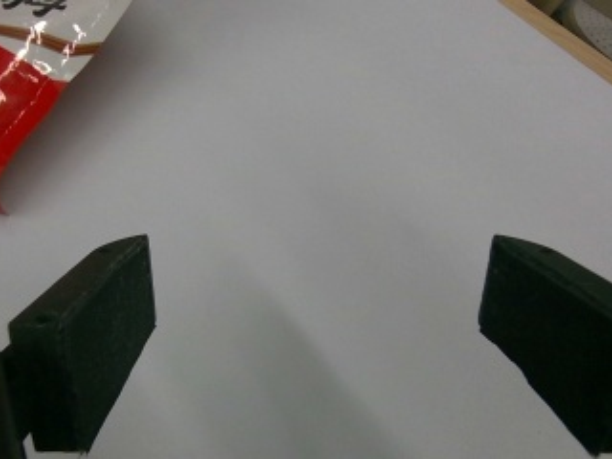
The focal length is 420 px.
Depth estimate for the surface at column 551, row 326, please. (in centimeters) Round it.
Answer: 8cm
For the surface at column 528, row 213 and the surface at column 52, row 312, whose distance to the camera is larger?
Answer: The surface at column 528, row 213
In this picture, how far from the camera is the surface at column 415, row 201? (in centimeters) Round it.
Answer: 21cm
Which is nearest the camera out of the surface at column 326, row 152 and the surface at column 316, row 417?
Answer: The surface at column 316, row 417
From where this photo was taken, how far away is the surface at column 469, row 408? (in centimeters) Round it.
Answer: 16cm
Give the 3D distance separating the surface at column 326, row 152 and the surface at column 528, row 213. (in centimeters) Round it.
Answer: 11cm
